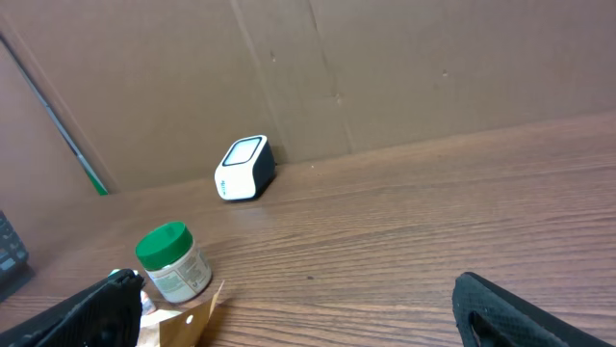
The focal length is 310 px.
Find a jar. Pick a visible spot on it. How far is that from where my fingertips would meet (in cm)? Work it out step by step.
Where the fingertips would meet: pixel (304, 287), depth ~ 9.5 cm
Jar: pixel (167, 252), depth ~ 36.5 cm
Forward = object depth - fingertip depth = 36.5 - 9.5 = 27.0 cm
Right of the fingertips ~ -16.1 cm
Down from the fingertips ~ 5.9 cm
Distance = sqrt(forward**2 + right**2 + down**2) = sqrt(27.0**2 + (-16.1)**2 + 5.9**2) = 32.0 cm
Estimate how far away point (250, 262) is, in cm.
42.7
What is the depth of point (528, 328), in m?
0.064
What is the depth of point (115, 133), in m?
0.874
